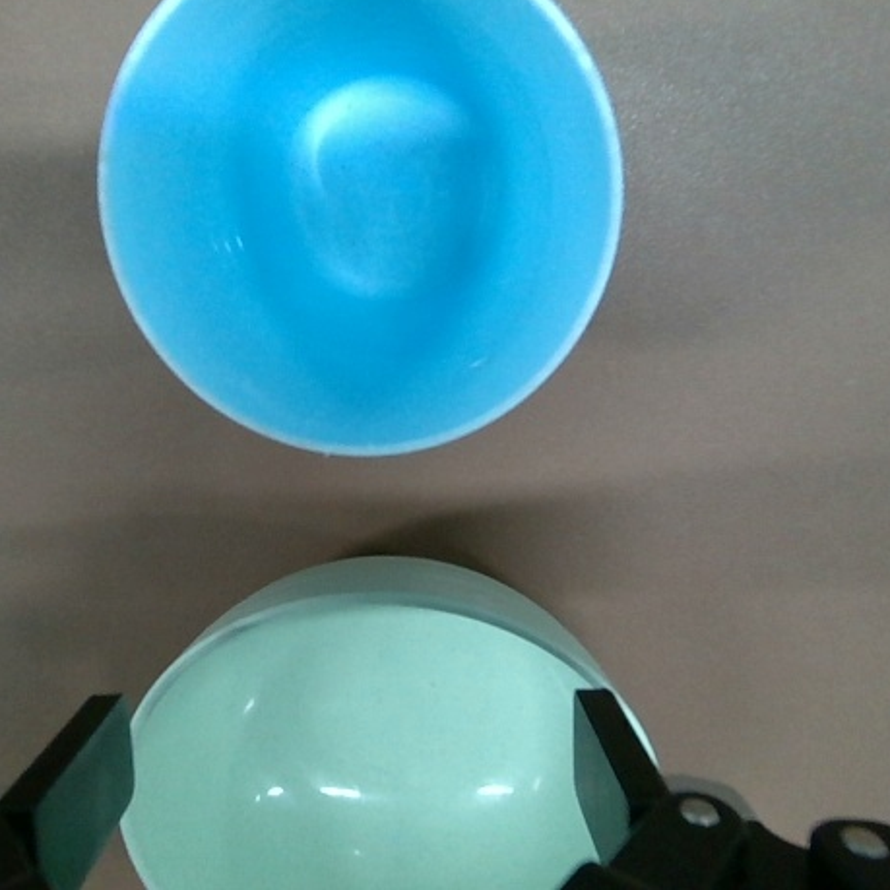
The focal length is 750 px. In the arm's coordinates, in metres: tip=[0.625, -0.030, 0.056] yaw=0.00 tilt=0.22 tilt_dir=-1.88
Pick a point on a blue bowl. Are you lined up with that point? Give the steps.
Blue bowl: at (363, 173)
Where the gripper would land: (378, 565)
Offset right in the image ≈ -0.001 m
Offset up in the image ≈ 0.110 m
Image right, in the arm's axes = (cos(yaw), sin(yaw)) = (cos(0.00), sin(0.00)) = (1.000, 0.000)
Image up, in the arm's axes = (-sin(yaw), cos(yaw)) = (0.000, 1.000)
Move = offset right × image right + offset up × image up = -0.001 × (1.000, 0.000) + 0.110 × (0.000, 1.000) = (-0.001, 0.110) m
New position = tip + move = (0.625, -0.030) + (-0.001, 0.110) = (0.624, 0.080) m
Distance to move = √((-0.001)² + 0.110²) = 0.110 m
Lined up (within 0.02 m)? 0.110 ≥ 0.02, so no
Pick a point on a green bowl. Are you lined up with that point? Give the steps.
Green bowl: at (363, 730)
Where the gripper would land: (378, 565)
Offset right in the image ≈ -0.005 m
Offset up in the image ≈ -0.048 m
Image right, in the arm's axes = (cos(yaw), sin(yaw)) = (cos(0.00), sin(0.00)) = (1.000, 0.000)
Image up, in the arm's axes = (-sin(yaw), cos(yaw)) = (0.000, 1.000)
Move = offset right × image right + offset up × image up = -0.005 × (1.000, 0.000) + (-0.048) × (0.000, 1.000) = (-0.005, -0.048) m
New position = tip + move = (0.625, -0.030) + (-0.005, -0.048) = (0.620, -0.078) m
Distance to move = √((-0.005)² + (-0.048)²) = 0.048 m
Lined up (within 0.02 m)? 0.048 ≥ 0.02, so no
